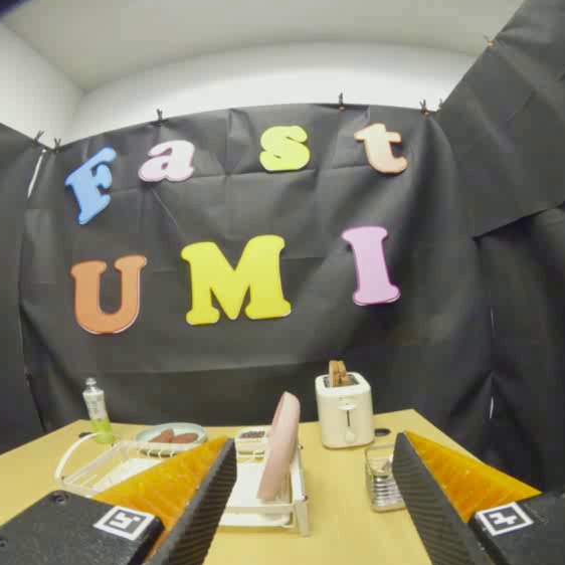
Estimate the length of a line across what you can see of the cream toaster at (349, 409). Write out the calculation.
Real size: about 12.4 cm
Edge pixels: (318, 413), (372, 407)
Size in pixels = sqrt((372 - 318)^2 + (413 - 407)^2) = 54 px
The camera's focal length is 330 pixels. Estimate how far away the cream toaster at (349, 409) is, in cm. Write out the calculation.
Depth = focal length * real size / size in pixels = 330 * 12.4 / 54 = 75.8 cm
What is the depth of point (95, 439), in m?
0.690
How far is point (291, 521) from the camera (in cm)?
38.2
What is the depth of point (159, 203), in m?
1.028
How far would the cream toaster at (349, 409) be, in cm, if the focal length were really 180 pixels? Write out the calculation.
Depth = focal length * real size / size in pixels = 180 * 12.4 / 54 = 41.3 cm
